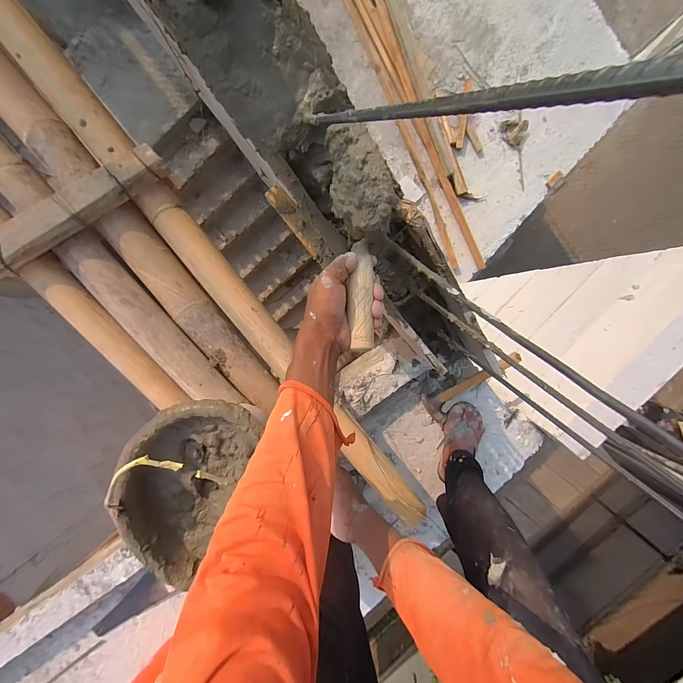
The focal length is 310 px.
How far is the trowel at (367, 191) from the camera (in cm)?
37.3
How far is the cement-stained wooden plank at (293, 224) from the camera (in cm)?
56.8
